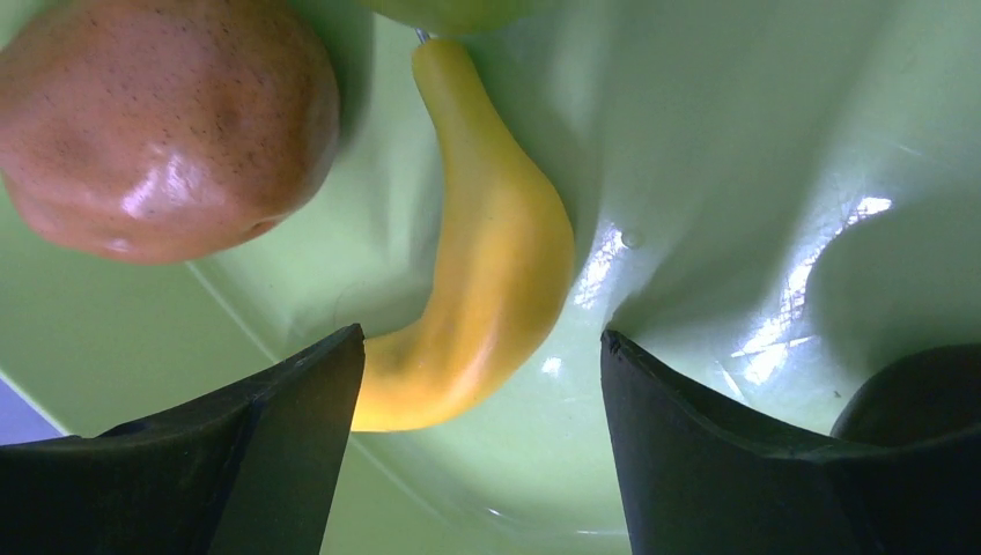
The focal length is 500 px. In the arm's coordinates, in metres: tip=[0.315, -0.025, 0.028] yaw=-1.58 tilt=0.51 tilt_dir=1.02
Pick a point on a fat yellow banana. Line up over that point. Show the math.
Fat yellow banana: at (441, 363)
Where the gripper would land: (480, 338)
Error right in the image ≈ 0.001 m
Error up in the image ≈ 0.009 m, after correcting for the viewing angle (in raw pixels, the point is below the landing spot)
Image right, in the arm's axes = (cos(yaw), sin(yaw)) = (cos(-1.58), sin(-1.58)) = (-0.009, -1.000)
Image up, in the arm's axes = (-sin(yaw), cos(yaw)) = (1.000, -0.009)
Move = error right × image right + error up × image up = 0.001 × (-0.009, -1.000) + 0.009 × (1.000, -0.009) = (0.009, -0.001) m
Goal = tip + move = (0.315, -0.025) + (0.009, -0.001) = (0.324, -0.026) m
Length of the move = √(0.009² + (-0.001)²) = 0.009 m
Already lined up (within 0.02 m)? 0.009 < 0.02, so yes
